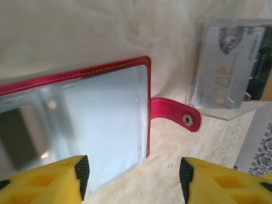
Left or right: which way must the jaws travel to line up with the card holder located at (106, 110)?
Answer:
Looks like left.
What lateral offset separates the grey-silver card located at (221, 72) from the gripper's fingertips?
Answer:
9.4 cm to the right, approximately.
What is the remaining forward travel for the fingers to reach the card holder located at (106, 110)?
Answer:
That'd be 3.1 cm.
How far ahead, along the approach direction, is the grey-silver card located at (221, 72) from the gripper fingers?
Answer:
Something like 10.8 cm.
